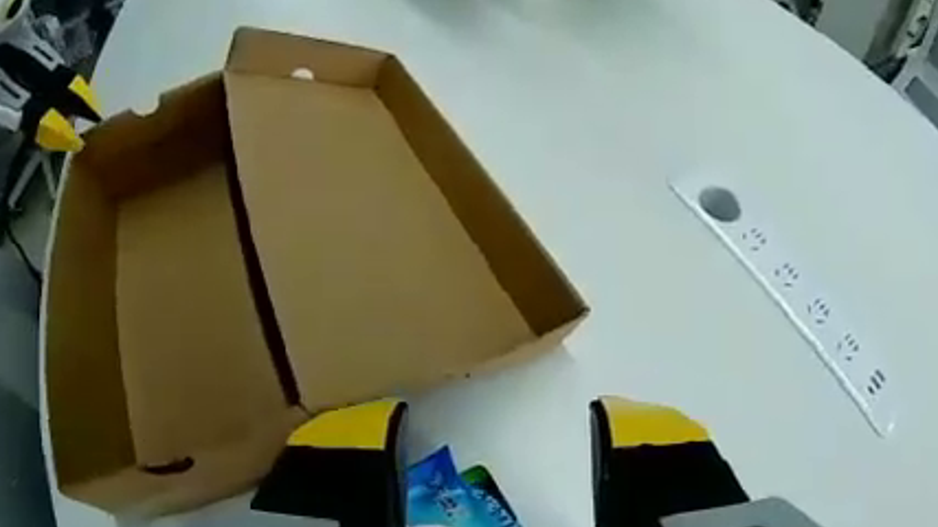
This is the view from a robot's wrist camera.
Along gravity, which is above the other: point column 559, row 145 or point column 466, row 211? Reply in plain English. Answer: It's point column 466, row 211.
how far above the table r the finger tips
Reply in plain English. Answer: I'd estimate 14.3 centimeters.
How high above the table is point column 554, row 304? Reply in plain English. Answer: It's 3.3 centimeters up.
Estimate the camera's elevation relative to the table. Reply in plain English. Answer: It's 27.5 centimeters up.
